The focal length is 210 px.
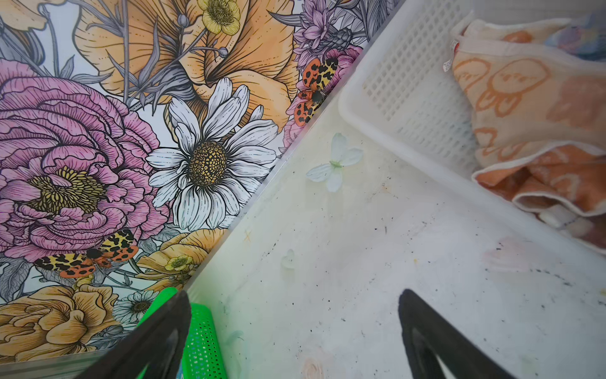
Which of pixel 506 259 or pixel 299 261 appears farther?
pixel 299 261

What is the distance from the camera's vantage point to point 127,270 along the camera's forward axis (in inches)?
19.67

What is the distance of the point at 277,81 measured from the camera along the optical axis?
0.426 meters

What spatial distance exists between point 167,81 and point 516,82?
18.19 inches

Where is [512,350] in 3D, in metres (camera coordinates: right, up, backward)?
(0.205, -0.148, -0.201)

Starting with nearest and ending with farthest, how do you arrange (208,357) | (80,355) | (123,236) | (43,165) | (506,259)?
(506,259)
(43,165)
(208,357)
(123,236)
(80,355)

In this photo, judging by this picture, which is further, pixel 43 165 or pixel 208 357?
pixel 208 357

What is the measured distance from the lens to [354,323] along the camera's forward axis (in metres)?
0.292

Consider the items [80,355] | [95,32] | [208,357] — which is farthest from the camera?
[80,355]

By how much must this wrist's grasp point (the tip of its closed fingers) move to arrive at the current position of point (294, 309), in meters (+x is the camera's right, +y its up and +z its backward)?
(0.000, -0.147, -0.260)

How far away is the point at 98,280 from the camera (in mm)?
480

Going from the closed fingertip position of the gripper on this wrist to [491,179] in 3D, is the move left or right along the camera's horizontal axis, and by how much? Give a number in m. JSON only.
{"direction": "right", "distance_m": 0.193}

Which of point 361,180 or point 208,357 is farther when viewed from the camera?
point 208,357

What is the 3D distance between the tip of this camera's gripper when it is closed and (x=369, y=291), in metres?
0.242

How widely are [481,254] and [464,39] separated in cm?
25.8

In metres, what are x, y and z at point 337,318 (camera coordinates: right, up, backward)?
(0.061, -0.184, -0.308)

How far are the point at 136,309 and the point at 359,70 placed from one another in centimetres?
76.2

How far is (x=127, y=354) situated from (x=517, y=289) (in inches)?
12.30

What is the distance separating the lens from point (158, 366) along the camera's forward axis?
0.258 feet

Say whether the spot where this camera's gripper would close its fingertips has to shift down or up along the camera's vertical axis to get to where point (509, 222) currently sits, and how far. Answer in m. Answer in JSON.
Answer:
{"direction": "up", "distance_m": 0.024}

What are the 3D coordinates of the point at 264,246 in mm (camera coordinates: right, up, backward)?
(-65, -125, -445)

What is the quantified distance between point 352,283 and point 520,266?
0.182m

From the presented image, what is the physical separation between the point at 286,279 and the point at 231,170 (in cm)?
25.2

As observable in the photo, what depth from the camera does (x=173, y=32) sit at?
0.314m

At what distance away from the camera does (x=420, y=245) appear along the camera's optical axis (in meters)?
0.274

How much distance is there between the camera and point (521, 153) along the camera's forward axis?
0.196m

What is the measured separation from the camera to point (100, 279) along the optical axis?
1.577 feet
